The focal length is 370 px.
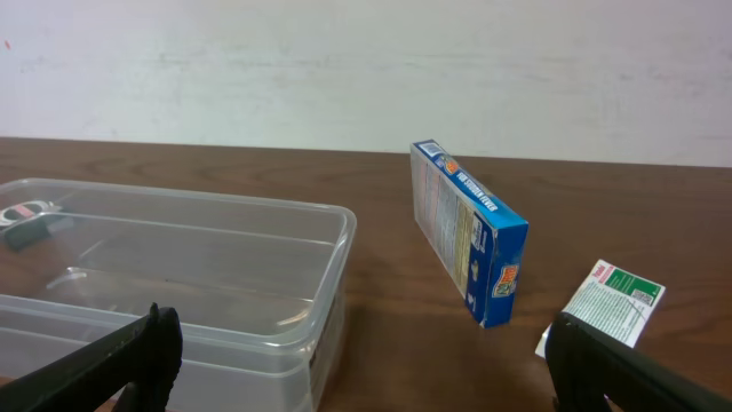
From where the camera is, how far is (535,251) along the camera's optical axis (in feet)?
1.27

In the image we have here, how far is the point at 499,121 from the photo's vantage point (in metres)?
0.57

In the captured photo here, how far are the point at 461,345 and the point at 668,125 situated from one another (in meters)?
0.50

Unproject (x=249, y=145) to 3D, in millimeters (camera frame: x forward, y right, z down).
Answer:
(648, -197, -102)

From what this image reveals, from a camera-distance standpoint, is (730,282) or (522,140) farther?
(522,140)

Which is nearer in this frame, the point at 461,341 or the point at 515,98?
the point at 461,341

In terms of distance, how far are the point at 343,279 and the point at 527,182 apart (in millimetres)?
381

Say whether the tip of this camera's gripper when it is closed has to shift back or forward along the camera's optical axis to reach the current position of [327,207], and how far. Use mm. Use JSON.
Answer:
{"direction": "forward", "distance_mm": 177}

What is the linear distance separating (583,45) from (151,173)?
634 millimetres

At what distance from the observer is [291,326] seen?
30.1 cm

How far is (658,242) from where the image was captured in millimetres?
401

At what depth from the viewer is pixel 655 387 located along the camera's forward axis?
6.1cm

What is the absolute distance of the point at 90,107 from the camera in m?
0.66

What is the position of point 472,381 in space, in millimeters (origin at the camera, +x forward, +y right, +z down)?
(262, 78, 126)

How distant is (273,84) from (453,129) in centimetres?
29.3

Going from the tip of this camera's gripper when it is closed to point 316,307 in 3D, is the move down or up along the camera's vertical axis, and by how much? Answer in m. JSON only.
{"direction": "down", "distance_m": 0.019}

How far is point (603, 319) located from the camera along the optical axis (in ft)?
0.89

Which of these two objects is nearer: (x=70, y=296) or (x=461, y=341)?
(x=461, y=341)

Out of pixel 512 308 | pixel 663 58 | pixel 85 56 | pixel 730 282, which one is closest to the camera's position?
pixel 512 308

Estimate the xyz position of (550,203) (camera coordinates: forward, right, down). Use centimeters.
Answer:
(47.3, 24.1, -0.2)

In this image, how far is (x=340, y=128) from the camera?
0.61 m

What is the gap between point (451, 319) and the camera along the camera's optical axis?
31.0 cm

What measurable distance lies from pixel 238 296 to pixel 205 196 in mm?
95

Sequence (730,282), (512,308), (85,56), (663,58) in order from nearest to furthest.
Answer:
(512,308)
(730,282)
(663,58)
(85,56)

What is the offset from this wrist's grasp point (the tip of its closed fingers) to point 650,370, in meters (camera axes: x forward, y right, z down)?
(-0.030, 0.051, -0.006)

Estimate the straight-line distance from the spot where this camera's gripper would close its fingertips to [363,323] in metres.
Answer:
0.22

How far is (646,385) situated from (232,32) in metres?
0.62
